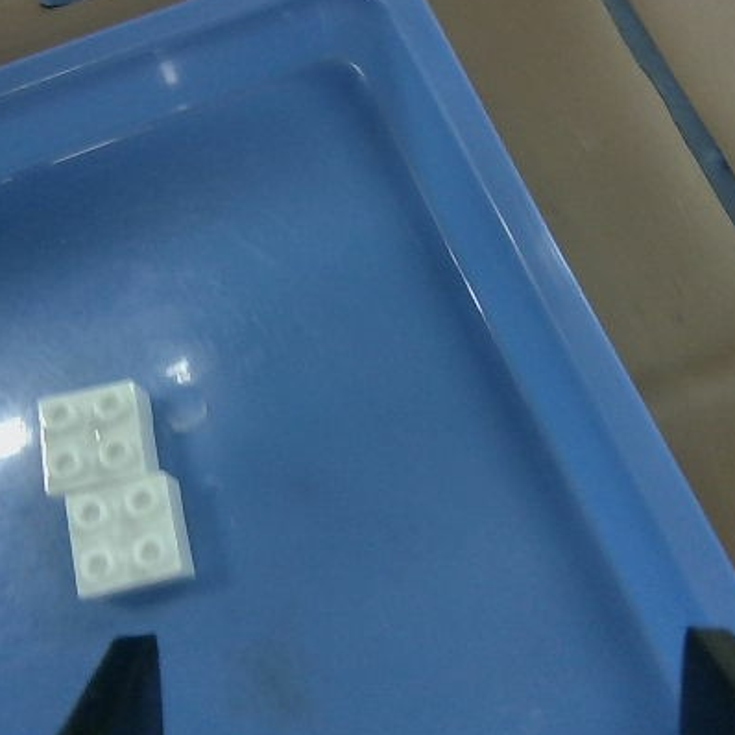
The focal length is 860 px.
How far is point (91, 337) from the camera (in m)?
0.303
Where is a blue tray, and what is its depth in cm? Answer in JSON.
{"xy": [248, 204], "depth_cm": 31.7}
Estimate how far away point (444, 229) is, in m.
0.308
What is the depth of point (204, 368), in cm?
29.8
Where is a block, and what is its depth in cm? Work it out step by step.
Position in the image: (96, 431)
Endpoints: (42, 448), (153, 425)
Apparent size = √((153 - 42)² + (448 - 425)²) = 113 px
Actual size ≈ 3.4 cm
Distance from the camera = focal length × actual size / apparent size = 860 × 3.4 / 113 = 25.9 cm
